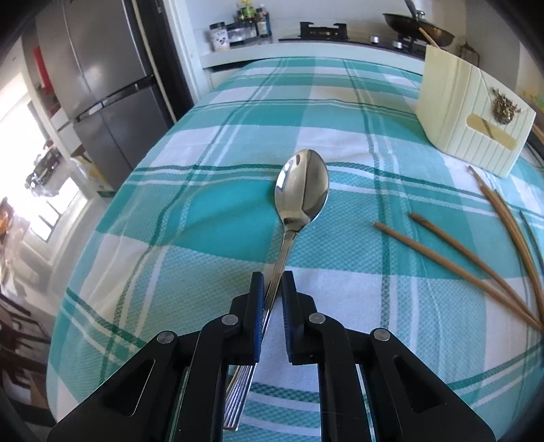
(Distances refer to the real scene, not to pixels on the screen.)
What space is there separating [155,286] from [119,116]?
38.31 inches

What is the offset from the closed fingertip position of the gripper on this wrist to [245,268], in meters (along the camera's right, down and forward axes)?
(-0.016, -0.006, 0.004)

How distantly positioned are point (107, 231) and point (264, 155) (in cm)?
18.3

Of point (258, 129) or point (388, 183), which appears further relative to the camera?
point (258, 129)

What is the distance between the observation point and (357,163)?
7.01 inches

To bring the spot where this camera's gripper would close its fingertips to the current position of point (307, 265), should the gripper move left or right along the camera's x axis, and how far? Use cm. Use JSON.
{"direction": "right", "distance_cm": 2.4}

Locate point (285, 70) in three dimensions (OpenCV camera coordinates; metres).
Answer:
(0.036, -0.368, 0.401)

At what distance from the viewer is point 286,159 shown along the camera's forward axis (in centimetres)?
19.1

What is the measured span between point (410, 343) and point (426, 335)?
0.045 ft

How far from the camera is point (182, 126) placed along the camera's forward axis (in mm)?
274

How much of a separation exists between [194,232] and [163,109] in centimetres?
73.7

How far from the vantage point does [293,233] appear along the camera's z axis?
0.475ft

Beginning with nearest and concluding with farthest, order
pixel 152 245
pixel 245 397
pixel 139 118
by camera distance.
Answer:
pixel 245 397 < pixel 152 245 < pixel 139 118

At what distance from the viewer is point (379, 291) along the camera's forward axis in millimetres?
113

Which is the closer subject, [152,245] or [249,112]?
[152,245]

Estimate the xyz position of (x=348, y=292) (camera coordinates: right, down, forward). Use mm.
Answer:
(47, 41, 116)

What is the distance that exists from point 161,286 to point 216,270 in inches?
1.74

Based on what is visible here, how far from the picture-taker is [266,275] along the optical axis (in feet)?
0.429

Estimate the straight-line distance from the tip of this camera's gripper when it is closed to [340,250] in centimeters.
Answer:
5.0

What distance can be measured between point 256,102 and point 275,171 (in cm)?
17.8

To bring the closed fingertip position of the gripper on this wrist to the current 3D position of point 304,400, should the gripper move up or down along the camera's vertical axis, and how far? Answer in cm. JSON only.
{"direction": "down", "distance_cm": 5.9}

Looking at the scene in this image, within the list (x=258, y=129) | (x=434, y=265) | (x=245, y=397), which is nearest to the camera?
(x=245, y=397)

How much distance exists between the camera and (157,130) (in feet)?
2.366

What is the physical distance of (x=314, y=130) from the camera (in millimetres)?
218

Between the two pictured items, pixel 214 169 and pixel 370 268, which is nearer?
pixel 370 268

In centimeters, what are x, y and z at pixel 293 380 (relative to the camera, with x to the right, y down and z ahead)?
(1.3, 8.5, 9.1)

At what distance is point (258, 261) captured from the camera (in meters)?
0.136
